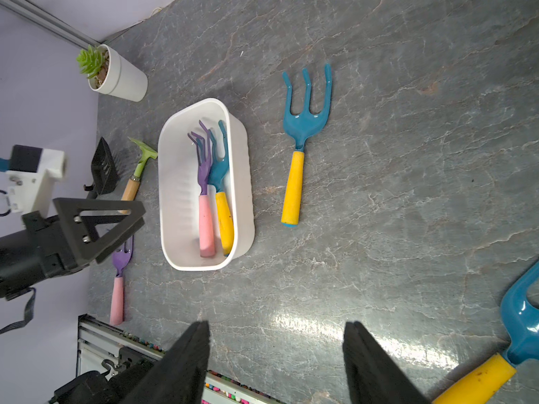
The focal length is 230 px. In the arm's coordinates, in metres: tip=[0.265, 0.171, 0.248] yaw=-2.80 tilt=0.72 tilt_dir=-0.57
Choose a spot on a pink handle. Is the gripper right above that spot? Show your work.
Pink handle: pixel (208, 250)
Spot straight below the gripper: (361, 262)
Gap right in the picture ≈ -0.243 m
Gap up in the picture ≈ 0.004 m
Picture right, in the arm's axes = (cos(yaw), sin(yaw)) = (cos(-2.80), sin(-2.80)) = (-0.942, -0.335)
Picture up, in the arm's axes = (-sin(yaw), cos(yaw)) = (0.335, -0.942)
Move = gap right × picture right + gap up × picture up = -0.243 × (-0.942, -0.335) + 0.004 × (0.335, -0.942) = (0.230, 0.078) m
Goal = tip + move = (0.265, 0.171) + (0.230, 0.078) = (0.495, 0.249) m
Distance to move = √(0.230² + 0.078²) = 0.243 m
Lined up (within 0.02 m)? 0.243 ≥ 0.02, so no
